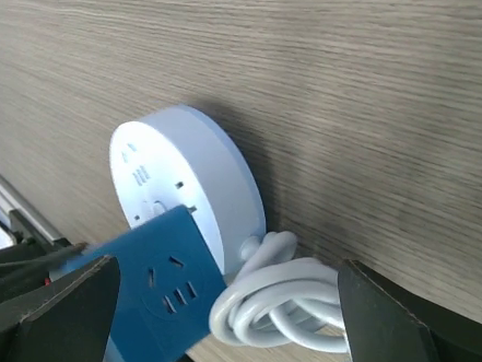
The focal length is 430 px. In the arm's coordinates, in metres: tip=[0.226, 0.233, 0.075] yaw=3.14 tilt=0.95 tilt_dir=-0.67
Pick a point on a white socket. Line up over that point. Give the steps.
White socket: at (173, 159)
Where the gripper would land: (332, 225)
Gap right in the picture ≈ -0.061 m
Gap up in the picture ≈ 0.026 m
Picture right, in the arm's axes = (cos(yaw), sin(yaw)) = (cos(3.14), sin(3.14)) = (-1.000, 0.002)
Picture up, in the arm's axes = (-sin(yaw), cos(yaw)) = (-0.002, -1.000)
Move = gap right × picture right + gap up × picture up = -0.061 × (-1.000, 0.002) + 0.026 × (-0.002, -1.000) = (0.061, -0.026) m
New position = tip + move = (0.226, 0.233) + (0.061, -0.026) = (0.287, 0.207) m
Distance to move = √(0.061² + (-0.026)²) = 0.066 m
Lined up to begin with (within 0.02 m)? 0.066 ≥ 0.02, so no
